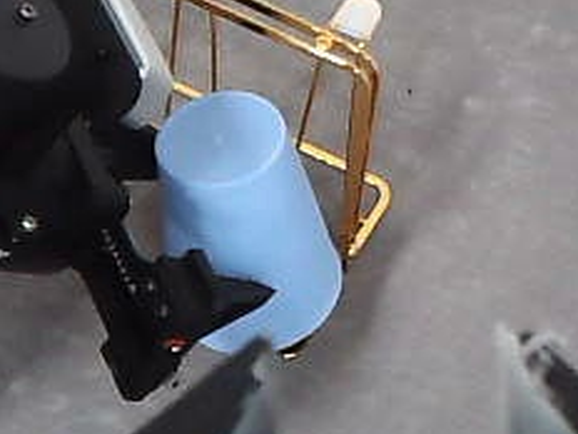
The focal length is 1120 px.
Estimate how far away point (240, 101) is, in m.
0.483
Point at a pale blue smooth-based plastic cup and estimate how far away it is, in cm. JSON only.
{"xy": [237, 193], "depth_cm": 46.1}
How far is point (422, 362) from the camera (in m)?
0.586
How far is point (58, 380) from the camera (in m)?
0.550
